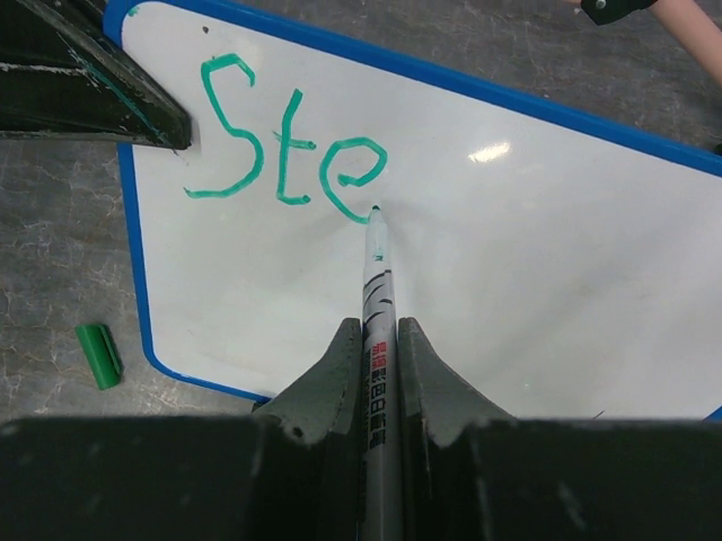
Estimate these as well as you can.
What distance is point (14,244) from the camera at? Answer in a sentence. Relative to the camera, point (14,244) sits at a depth of 31.7 cm.
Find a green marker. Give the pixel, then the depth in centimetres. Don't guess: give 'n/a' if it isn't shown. (375,282), 15.2 cm
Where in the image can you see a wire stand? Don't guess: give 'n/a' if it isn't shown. n/a
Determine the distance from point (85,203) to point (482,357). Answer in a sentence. The actual distance between point (85,203) and point (482,357) is close to 26.6 cm.
